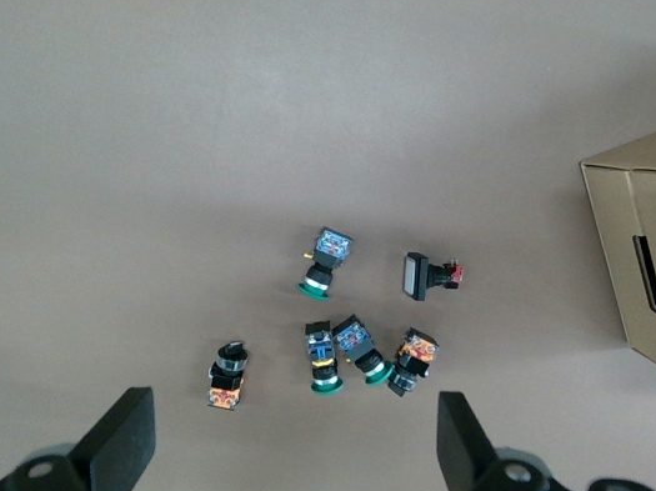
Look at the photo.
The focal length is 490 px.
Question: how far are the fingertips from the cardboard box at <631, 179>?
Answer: 446 millimetres

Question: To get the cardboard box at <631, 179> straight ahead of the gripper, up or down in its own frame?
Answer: up

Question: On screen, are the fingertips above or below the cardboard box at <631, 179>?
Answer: below

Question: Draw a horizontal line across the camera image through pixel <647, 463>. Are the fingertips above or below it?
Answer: above

